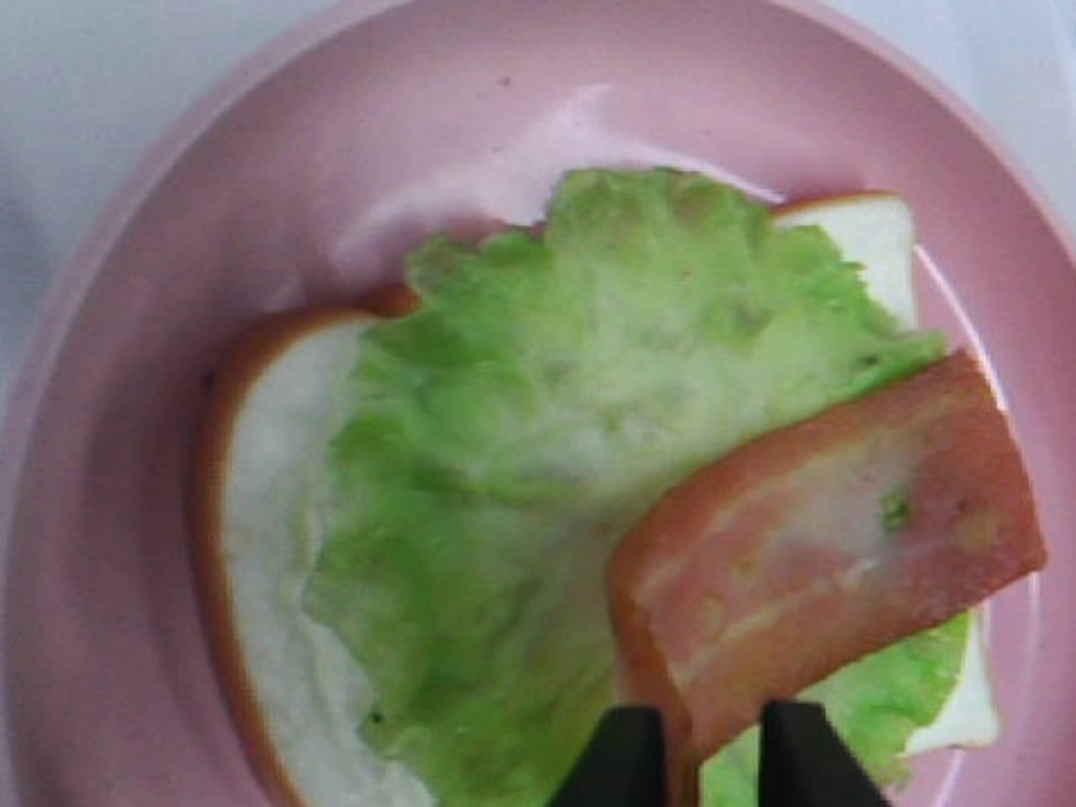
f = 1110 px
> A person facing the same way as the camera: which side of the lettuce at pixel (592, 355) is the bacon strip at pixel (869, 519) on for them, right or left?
Right.
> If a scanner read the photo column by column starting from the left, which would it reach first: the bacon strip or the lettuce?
The lettuce.
